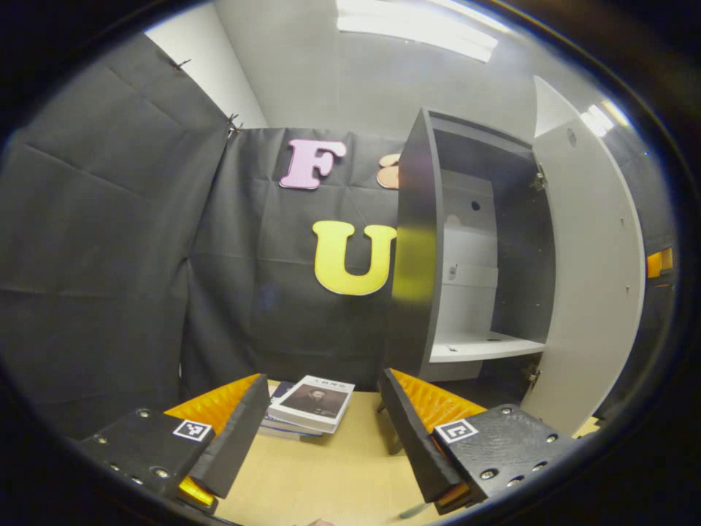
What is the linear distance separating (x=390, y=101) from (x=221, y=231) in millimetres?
2299

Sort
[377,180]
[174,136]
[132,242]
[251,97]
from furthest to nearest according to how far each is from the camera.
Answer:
[251,97], [377,180], [174,136], [132,242]

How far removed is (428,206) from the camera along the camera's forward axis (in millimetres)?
488

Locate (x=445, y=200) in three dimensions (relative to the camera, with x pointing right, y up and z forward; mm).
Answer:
(354, 259, 786)

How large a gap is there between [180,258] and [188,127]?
0.662m

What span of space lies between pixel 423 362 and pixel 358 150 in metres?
1.144

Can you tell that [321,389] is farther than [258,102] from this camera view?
No

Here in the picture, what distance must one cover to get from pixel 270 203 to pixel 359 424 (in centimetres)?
104.6

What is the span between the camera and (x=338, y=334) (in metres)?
0.896

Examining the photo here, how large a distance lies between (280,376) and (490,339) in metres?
0.815

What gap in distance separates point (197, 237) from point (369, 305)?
0.814 metres

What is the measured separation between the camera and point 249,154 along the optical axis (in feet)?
3.235

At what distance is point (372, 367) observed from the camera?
34.78 inches

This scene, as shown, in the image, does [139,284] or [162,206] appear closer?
[139,284]

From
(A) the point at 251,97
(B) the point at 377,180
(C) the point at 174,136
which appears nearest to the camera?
(C) the point at 174,136

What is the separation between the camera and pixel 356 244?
0.984 m

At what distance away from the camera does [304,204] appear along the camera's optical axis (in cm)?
99.5

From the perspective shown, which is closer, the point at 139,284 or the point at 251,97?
the point at 139,284

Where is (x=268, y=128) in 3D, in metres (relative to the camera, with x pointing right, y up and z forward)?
(-0.430, 0.847, 1.032)

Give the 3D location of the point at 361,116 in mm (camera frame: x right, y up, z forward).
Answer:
(185, 1926, 2216)

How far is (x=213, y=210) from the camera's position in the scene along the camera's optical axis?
89.0 cm

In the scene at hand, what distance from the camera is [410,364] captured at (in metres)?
0.449

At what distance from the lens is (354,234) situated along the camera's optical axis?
0.994 m
